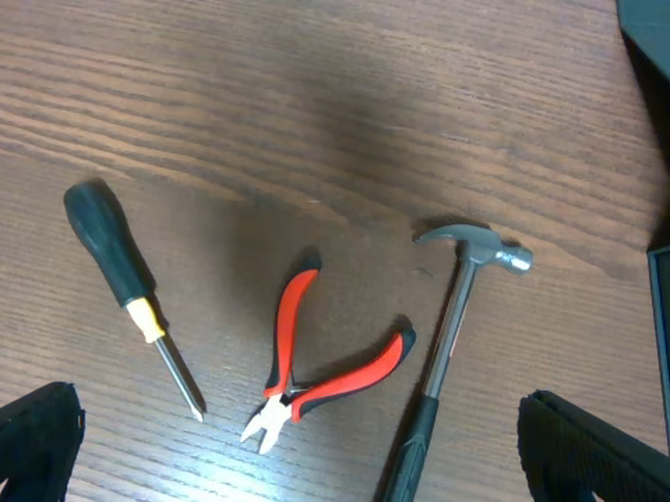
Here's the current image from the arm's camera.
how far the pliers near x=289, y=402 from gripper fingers Approximately 15.9 centimeters.
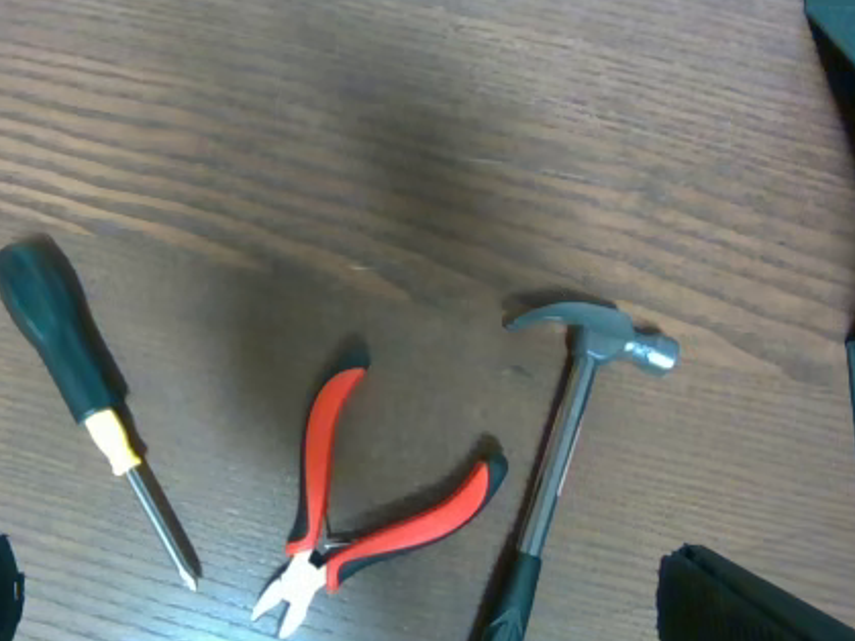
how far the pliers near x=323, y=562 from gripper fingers Approximately 15.9 centimeters.
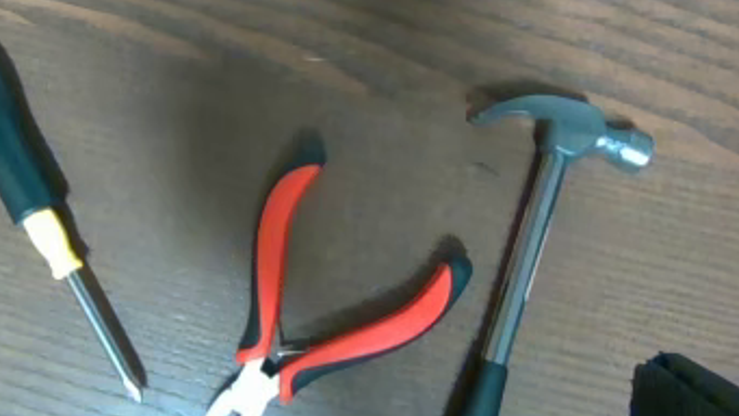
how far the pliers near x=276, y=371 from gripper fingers Approximately 16.0 centimeters.
